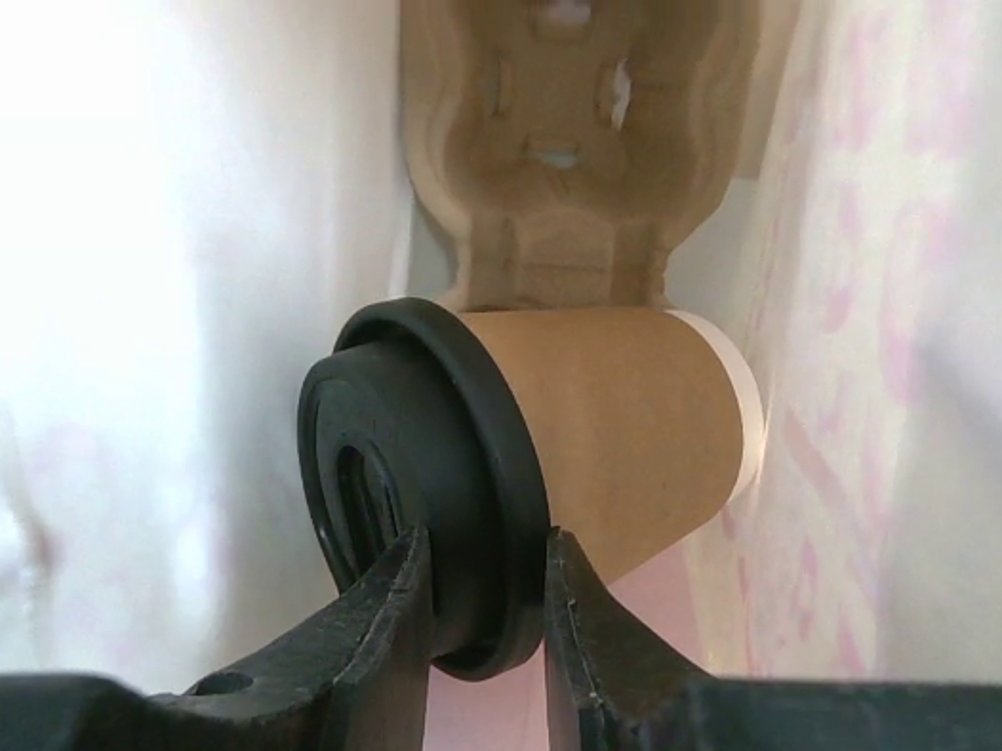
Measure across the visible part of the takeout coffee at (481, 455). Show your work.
Real span ≈ 11.5 cm
Endpoints: (331, 569), (670, 313)
Span in the image = √((670 - 331)² + (569 - 313)²) = 425 px
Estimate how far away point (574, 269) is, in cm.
25.5
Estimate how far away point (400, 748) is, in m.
0.103
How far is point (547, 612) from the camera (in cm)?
11.1
